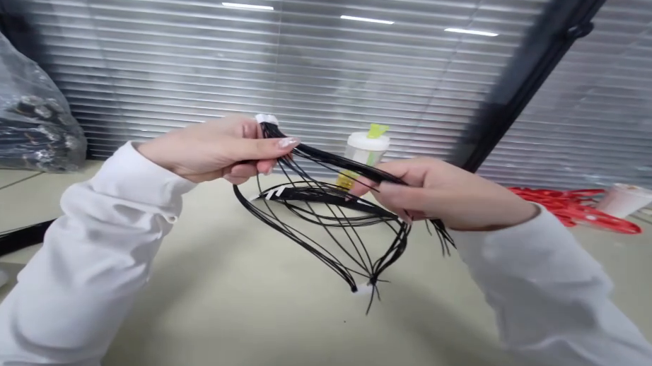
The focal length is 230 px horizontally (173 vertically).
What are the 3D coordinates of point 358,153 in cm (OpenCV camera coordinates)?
(6.6, -8.8, 52.7)

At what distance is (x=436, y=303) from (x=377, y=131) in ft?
1.305

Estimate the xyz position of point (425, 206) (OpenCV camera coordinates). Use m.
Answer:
(0.064, 0.020, 0.171)

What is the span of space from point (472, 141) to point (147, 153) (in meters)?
0.712

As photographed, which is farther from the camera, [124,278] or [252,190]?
[252,190]

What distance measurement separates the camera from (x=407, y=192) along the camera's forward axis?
0.550 feet

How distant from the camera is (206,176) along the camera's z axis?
7.01 inches

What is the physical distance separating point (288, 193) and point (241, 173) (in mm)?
299

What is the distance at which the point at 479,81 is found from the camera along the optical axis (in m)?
0.561

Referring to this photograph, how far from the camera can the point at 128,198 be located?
14.5 centimetres

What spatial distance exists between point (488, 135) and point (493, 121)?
43mm

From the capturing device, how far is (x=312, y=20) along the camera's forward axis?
1.413 feet

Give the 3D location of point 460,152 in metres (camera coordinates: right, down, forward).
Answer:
(0.342, -0.109, 0.681)

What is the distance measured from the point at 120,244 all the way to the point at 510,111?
757mm

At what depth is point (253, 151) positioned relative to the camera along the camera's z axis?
16.0 centimetres

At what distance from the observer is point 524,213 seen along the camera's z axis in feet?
0.594

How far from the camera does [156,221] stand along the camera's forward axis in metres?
0.168

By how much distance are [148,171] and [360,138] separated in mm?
440

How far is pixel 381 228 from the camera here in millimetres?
456
